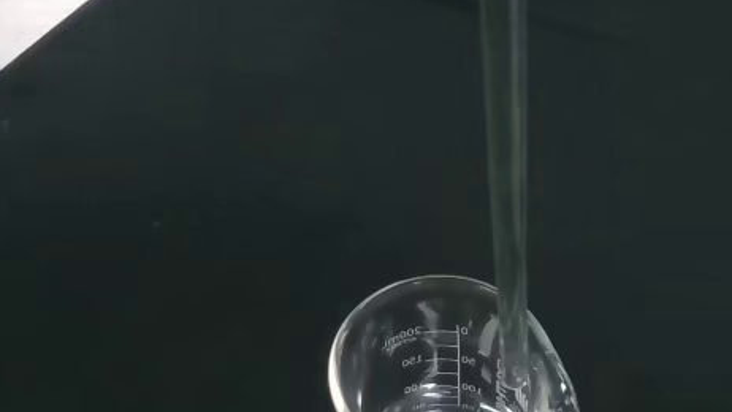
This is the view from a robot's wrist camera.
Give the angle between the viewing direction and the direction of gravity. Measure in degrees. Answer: 43 degrees
